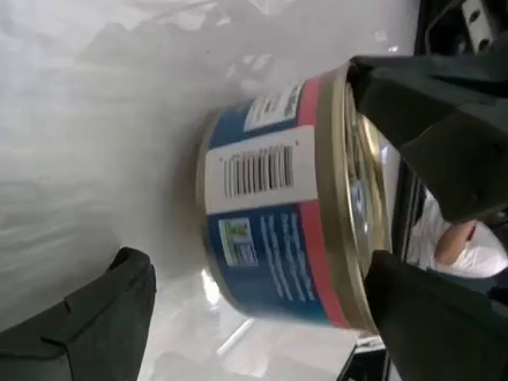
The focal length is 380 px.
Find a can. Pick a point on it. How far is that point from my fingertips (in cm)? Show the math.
Where the fingertips would meet: at (259, 272), depth ≈ 11.0 cm
Can: at (292, 196), depth ≈ 10.7 cm
Ahead = object depth - fingertip depth = 10.7 - 11.0 = -0.3 cm
Right of the fingertips ≈ 0.9 cm
Down from the fingertips ≈ -2.2 cm
Total distance = √(ahead² + right² + down²) = √((-0.3)² + 0.9² + (-2.2)²) = 2.4 cm
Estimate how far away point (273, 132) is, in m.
0.115
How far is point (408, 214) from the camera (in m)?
0.481
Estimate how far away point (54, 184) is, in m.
0.097
